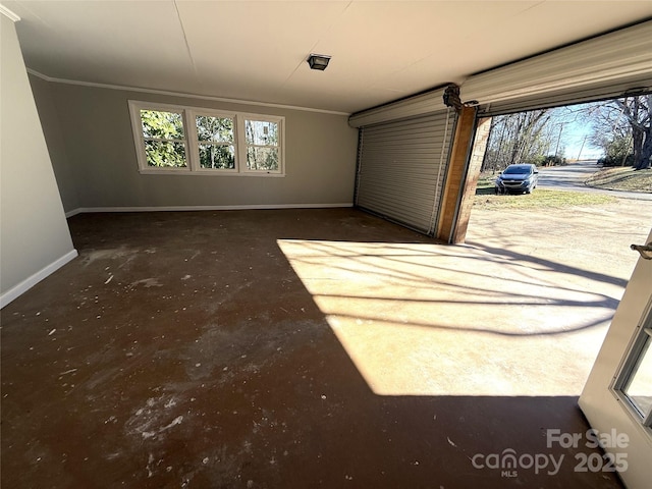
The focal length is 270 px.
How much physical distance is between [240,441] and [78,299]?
7.47ft

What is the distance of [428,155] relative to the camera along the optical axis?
4.93 metres

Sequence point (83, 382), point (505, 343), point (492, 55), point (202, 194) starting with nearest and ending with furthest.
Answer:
point (83, 382)
point (505, 343)
point (492, 55)
point (202, 194)

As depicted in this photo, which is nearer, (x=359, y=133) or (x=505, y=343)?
(x=505, y=343)

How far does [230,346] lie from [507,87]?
3999 mm

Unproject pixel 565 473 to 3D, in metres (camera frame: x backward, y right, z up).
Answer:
(-1.26, 1.14, -1.09)

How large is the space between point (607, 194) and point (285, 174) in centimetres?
1198

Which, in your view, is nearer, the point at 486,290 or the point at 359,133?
the point at 486,290

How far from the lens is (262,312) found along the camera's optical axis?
2412 millimetres

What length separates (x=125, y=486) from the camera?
43.9 inches

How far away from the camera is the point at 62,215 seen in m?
3.13

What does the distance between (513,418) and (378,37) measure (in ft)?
10.9

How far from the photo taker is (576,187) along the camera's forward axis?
11070 mm

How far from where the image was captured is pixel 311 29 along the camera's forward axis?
8.48 feet

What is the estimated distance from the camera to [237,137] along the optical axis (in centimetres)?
627

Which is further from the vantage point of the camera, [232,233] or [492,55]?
[232,233]

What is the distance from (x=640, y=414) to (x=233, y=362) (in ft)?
6.98

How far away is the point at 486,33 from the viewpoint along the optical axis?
2.44 meters

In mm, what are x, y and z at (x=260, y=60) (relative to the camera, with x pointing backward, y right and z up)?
(-3520, -868, 2430)

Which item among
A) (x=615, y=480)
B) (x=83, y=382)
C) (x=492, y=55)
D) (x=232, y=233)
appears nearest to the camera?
(x=615, y=480)

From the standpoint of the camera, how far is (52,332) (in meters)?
2.04

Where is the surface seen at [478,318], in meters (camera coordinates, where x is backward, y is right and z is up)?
(-2.47, 1.41, -0.69)

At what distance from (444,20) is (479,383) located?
2.89m
